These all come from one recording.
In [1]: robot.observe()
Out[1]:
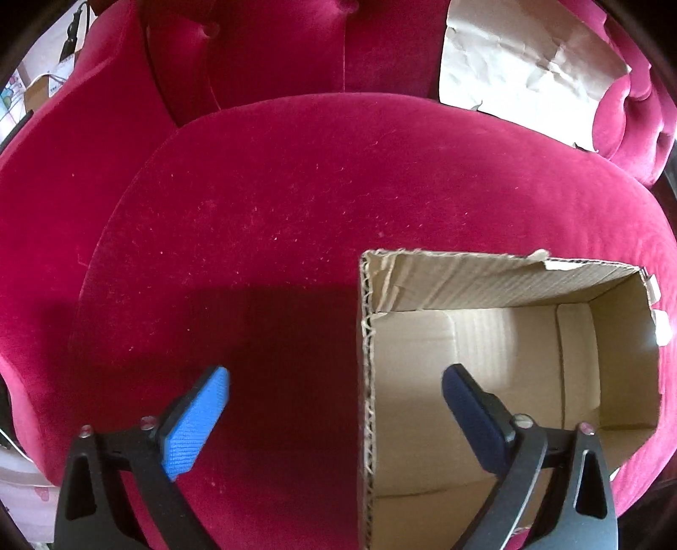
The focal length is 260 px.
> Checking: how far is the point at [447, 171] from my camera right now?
about 196 millimetres
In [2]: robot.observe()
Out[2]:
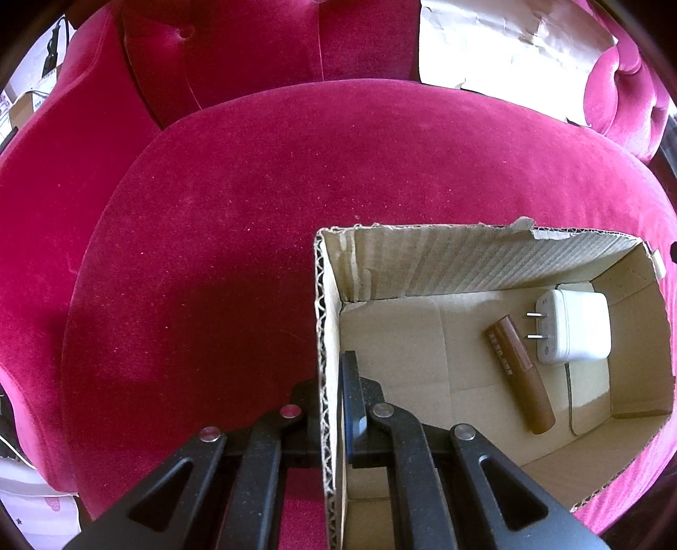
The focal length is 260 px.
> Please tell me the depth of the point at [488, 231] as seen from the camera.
about 82 millimetres
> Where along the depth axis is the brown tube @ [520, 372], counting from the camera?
about 107 millimetres
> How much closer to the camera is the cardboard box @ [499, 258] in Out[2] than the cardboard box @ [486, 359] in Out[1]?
39 millimetres
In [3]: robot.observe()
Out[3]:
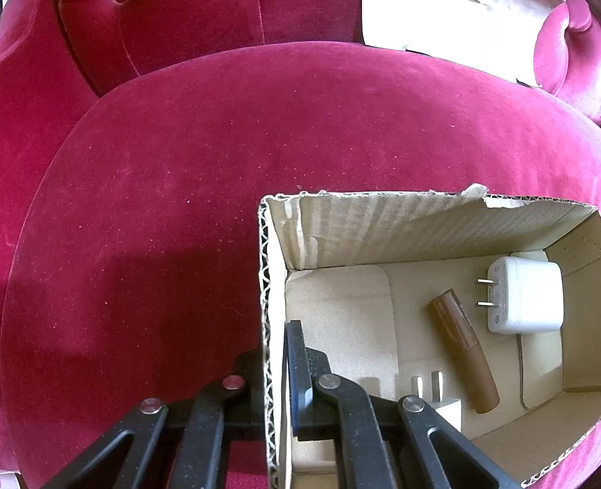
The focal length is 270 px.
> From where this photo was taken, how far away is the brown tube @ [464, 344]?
about 111 millimetres
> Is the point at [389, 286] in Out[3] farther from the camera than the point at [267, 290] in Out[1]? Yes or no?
no
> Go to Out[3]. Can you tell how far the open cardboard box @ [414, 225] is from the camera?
about 104 millimetres
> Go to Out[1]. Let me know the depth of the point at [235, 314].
about 157 millimetres
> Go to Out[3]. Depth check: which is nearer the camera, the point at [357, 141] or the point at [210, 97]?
the point at [357, 141]
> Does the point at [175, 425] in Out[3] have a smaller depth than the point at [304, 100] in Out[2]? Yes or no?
yes
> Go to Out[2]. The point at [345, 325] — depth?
about 137 millimetres
